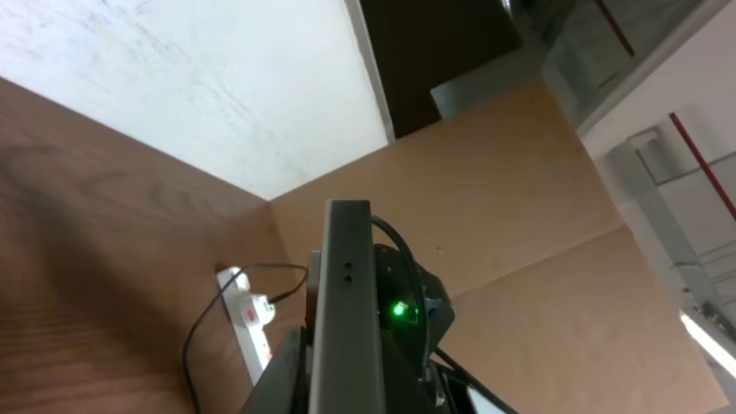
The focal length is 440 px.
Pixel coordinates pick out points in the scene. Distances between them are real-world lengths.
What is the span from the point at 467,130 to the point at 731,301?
223.3 centimetres

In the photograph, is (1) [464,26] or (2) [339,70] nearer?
(2) [339,70]

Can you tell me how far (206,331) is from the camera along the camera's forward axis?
62.0 cm

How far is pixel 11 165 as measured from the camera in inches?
15.83

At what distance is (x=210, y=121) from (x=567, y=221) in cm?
76.8

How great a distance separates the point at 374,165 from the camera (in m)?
1.105

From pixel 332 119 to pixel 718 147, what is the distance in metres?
2.600

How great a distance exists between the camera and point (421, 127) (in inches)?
43.30

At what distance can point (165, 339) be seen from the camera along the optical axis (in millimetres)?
524

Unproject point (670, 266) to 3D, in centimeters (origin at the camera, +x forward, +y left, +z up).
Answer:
(265.6, -177.9, -34.7)

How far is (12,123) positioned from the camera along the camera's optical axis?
16.63 inches

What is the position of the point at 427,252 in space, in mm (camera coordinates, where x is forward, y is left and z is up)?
(1029, -137, -104)

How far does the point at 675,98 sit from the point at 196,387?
8.091 ft

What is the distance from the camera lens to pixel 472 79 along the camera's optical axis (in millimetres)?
1096

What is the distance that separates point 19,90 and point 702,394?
120.9cm

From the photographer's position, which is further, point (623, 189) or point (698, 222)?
point (623, 189)

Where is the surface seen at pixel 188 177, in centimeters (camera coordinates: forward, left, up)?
(77.3, 31.9, 5.2)

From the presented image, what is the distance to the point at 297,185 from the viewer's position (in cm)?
116.6

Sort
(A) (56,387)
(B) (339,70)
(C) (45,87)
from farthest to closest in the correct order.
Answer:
(B) (339,70)
(C) (45,87)
(A) (56,387)

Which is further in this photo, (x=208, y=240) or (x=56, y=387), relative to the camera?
(x=208, y=240)

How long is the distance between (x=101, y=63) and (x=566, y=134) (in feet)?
3.047

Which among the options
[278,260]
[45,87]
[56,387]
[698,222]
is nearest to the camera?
[56,387]

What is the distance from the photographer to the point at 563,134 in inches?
40.25
